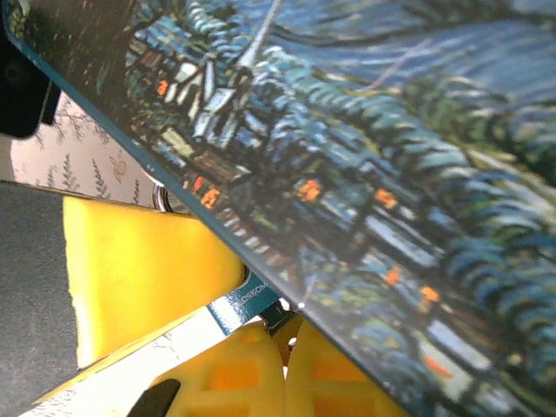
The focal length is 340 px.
(1) How far would I have to move to get from the spot at (x=261, y=345) to the spot at (x=287, y=369) in a straight line (meters)?
Solution: approx. 0.012 meters
(2) How far back from the lens is the spot at (x=287, y=369) (meters)?
Solution: approx. 0.066 meters
(3) Does the camera see the spot at (x=234, y=83) at a greater distance than the spot at (x=89, y=35)?
Solution: no
(4) Give the depth of the spot at (x=532, y=180) relative to the camera. Measure in meters.
Solution: approx. 0.035 meters
(5) Estimate depth: the spot at (x=13, y=355). Measure in meters.
Solution: approx. 0.070 meters
(6) Distance of the spot at (x=261, y=345) from the lens (meters)?
Solution: approx. 0.076 meters
(7) The spot at (x=110, y=208) — depth (meters)?
Solution: approx. 0.072 meters
